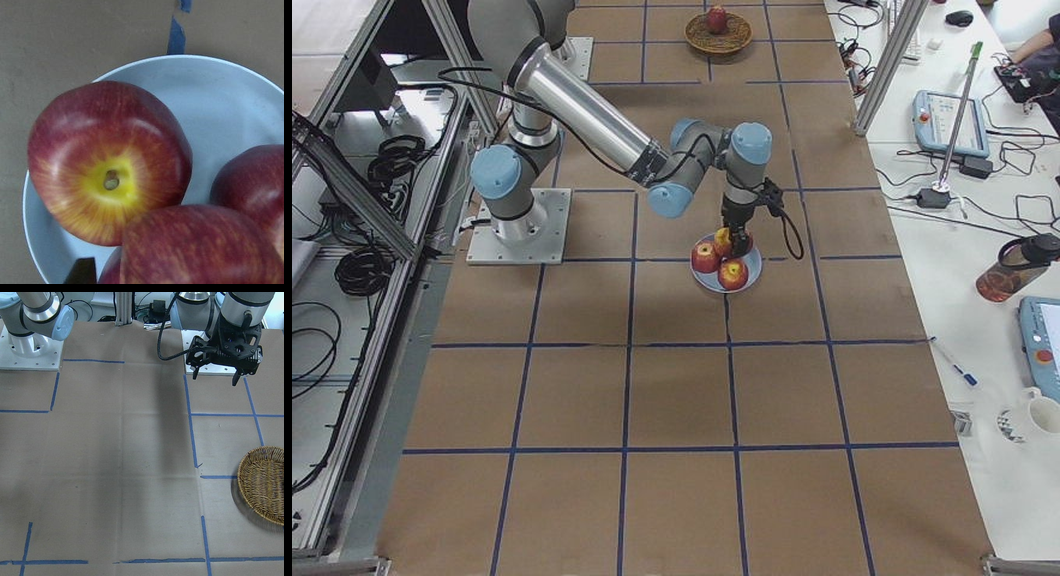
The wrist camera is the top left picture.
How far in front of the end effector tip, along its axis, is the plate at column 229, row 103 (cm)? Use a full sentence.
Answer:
The approach depth from the fingertips to the plate at column 229, row 103 is about 6.5 cm.
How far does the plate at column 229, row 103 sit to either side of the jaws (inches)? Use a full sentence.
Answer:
The left/right gap between the gripper fingers and the plate at column 229, row 103 measures 0.8 in to the right.
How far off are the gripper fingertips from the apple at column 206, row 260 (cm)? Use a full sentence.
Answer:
The distance separating the apple at column 206, row 260 from the fingertips is 5.0 cm.
